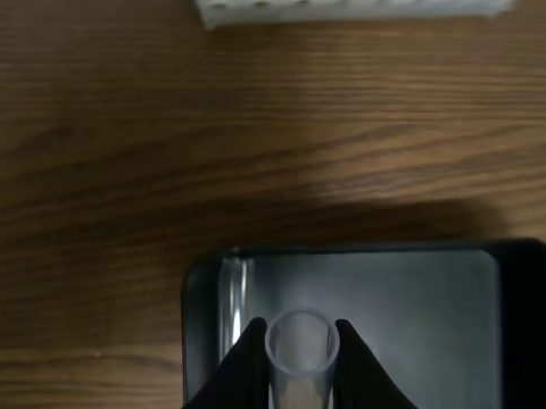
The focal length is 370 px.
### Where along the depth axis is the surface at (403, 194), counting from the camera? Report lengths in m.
0.214

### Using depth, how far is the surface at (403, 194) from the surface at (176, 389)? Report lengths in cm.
17.0

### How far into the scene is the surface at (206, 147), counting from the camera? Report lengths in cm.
21.3

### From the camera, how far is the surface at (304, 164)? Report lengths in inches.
8.4

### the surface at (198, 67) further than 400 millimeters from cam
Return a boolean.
False

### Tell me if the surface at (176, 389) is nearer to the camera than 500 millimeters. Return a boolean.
True

